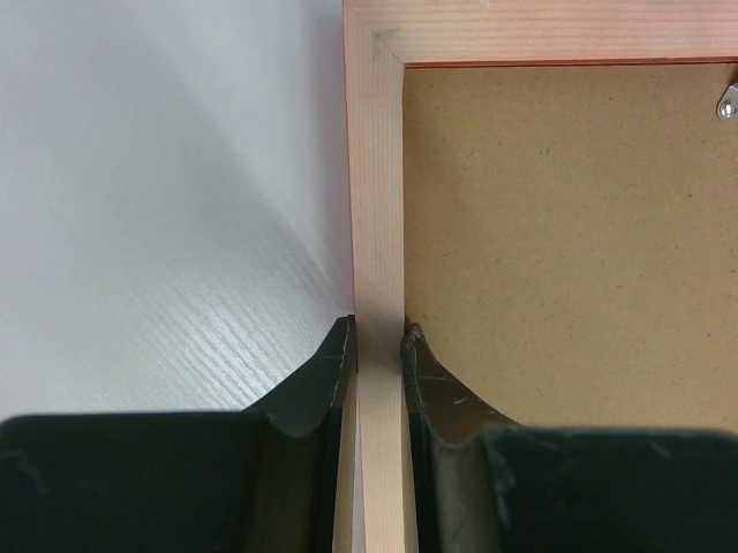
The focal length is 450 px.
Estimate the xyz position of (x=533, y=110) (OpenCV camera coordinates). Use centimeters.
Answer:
(4.5, -4.8, 12.9)

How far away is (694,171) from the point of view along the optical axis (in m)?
0.14

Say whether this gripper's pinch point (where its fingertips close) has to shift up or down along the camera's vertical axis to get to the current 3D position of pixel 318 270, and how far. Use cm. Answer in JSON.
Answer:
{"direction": "up", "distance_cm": 2.1}

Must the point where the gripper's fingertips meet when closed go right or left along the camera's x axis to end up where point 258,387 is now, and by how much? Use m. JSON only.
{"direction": "left", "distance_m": 0.041}

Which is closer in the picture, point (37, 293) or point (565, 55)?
point (565, 55)

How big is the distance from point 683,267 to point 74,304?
19.8 centimetres

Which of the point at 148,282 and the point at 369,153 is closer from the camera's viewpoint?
the point at 369,153

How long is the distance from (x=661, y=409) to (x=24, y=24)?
0.764ft

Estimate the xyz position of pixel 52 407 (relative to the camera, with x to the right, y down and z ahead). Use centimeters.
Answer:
(-11.2, 4.5, 15.4)

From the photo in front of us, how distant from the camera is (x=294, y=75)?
0.13 meters

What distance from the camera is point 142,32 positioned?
12.1 centimetres

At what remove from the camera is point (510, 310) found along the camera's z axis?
0.485ft

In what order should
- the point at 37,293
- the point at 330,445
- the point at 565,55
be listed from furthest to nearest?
1. the point at 37,293
2. the point at 565,55
3. the point at 330,445

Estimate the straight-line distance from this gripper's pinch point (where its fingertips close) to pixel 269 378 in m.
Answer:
0.04

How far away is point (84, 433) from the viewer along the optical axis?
34 mm

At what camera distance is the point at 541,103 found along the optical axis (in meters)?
0.13

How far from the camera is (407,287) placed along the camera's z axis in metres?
0.14

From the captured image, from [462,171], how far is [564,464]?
4.41 inches

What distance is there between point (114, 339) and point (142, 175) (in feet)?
0.18

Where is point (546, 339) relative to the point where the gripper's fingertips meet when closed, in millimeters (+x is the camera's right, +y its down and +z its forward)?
(57, 2, 2)

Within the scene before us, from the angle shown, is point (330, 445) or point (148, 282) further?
point (148, 282)

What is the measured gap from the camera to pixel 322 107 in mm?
130

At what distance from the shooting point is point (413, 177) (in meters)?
0.13

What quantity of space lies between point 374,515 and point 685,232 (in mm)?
141

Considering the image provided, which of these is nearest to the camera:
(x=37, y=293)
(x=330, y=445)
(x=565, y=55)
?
(x=330, y=445)

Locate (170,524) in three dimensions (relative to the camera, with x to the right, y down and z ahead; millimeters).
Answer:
(-14, 17, 30)

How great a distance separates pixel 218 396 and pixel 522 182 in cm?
12.3
